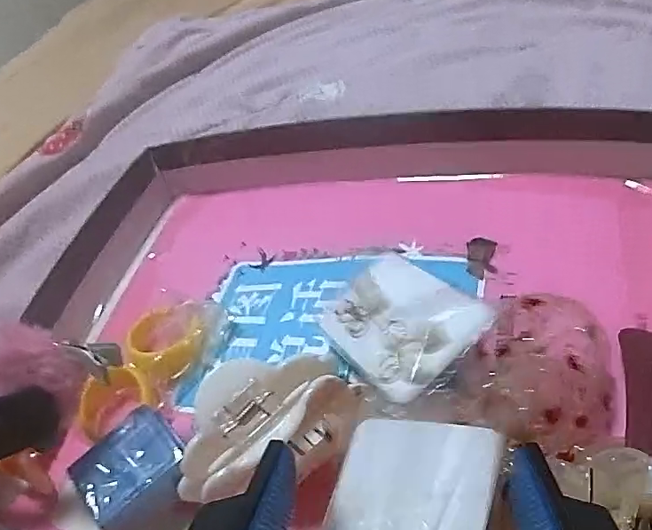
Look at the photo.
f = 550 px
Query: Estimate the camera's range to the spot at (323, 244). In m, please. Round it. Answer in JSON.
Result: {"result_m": 0.26}
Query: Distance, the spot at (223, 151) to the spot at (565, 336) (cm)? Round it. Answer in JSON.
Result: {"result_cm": 22}
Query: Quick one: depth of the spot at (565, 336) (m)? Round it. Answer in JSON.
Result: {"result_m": 0.15}
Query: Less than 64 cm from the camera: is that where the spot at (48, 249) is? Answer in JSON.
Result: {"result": true}
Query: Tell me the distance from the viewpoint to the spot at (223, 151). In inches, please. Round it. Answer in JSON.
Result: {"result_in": 12}
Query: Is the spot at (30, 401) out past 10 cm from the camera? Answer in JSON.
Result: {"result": true}
